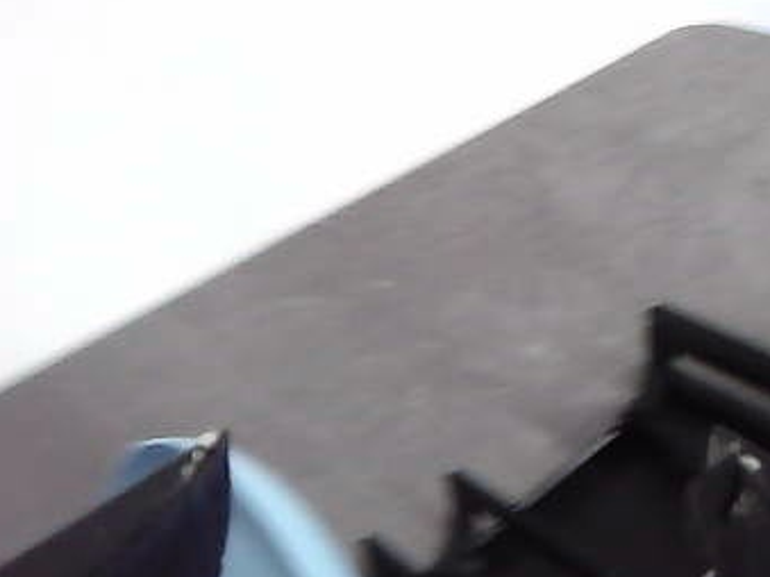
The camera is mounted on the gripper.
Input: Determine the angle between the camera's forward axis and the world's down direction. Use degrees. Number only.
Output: 56
